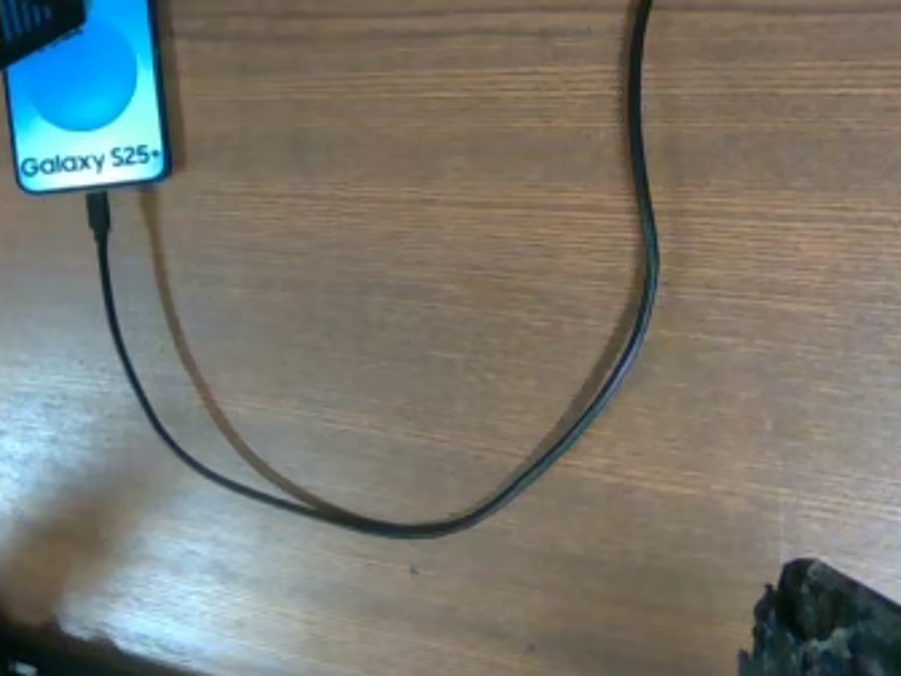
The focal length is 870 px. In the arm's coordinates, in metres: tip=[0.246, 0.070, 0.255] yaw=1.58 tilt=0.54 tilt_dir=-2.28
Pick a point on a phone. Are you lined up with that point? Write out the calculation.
Phone: at (84, 95)
Spot straight below the gripper: (644, 314)
Error right in the image ≈ -0.258 m
Error up in the image ≈ 0.093 m
Image right, in the arm's axes = (cos(yaw), sin(yaw)) = (cos(1.58), sin(1.58)) = (-0.009, 1.000)
Image up, in the arm's axes = (-sin(yaw), cos(yaw)) = (-1.000, -0.009)
Move = error right × image right + error up × image up = -0.258 × (-0.009, 1.000) + 0.093 × (-1.000, -0.009) = (-0.091, -0.259) m
Goal = tip + move = (0.246, 0.070) + (-0.091, -0.259) = (0.155, -0.189) m
Distance to move = √((-0.091)² + (-0.259)²) = 0.275 m
Lined up (within 0.02 m)? 0.275 ≥ 0.02, so no
